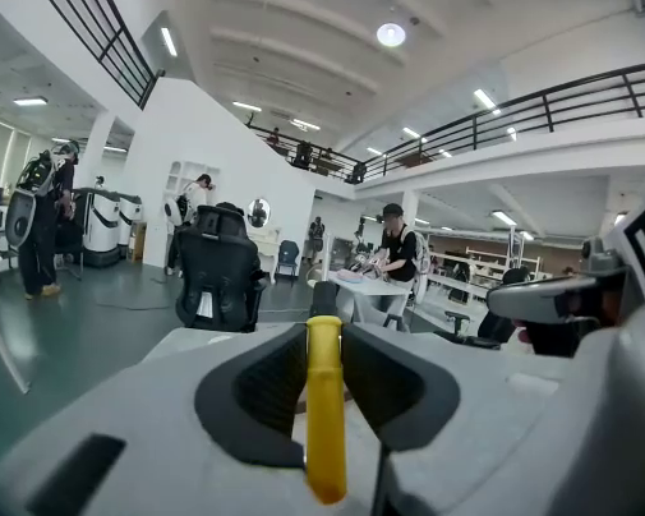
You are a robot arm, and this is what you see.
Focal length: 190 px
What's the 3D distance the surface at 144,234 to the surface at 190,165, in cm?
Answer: 149.1 cm
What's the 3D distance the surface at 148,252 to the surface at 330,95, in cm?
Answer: 713.1 cm
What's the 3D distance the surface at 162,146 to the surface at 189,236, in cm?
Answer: 325.7 cm
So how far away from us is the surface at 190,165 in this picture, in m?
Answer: 2.832 m
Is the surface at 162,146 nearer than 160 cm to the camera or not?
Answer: no
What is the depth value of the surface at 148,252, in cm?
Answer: 276.0 cm
